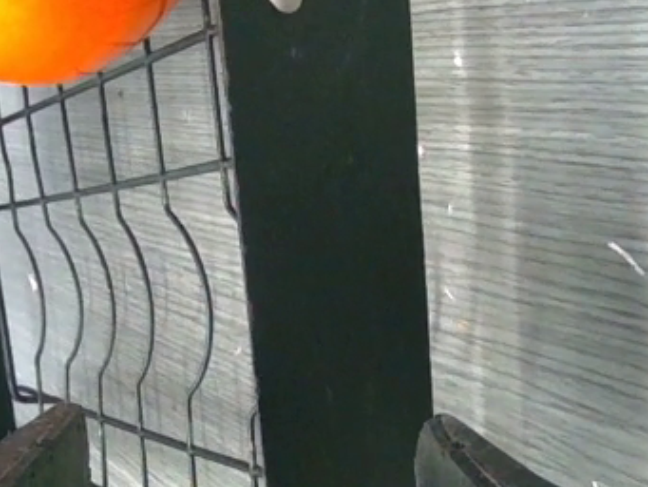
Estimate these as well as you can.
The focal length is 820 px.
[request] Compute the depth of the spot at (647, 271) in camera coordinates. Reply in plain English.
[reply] Looks like 167mm.
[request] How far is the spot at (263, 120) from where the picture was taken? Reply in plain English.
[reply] I'd say 171mm.
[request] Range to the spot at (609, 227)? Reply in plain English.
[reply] The depth is 172mm.
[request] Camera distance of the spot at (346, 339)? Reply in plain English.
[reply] 185mm.
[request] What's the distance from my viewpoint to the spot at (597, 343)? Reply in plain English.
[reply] 176mm.
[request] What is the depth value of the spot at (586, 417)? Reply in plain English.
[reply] 180mm, roughly.
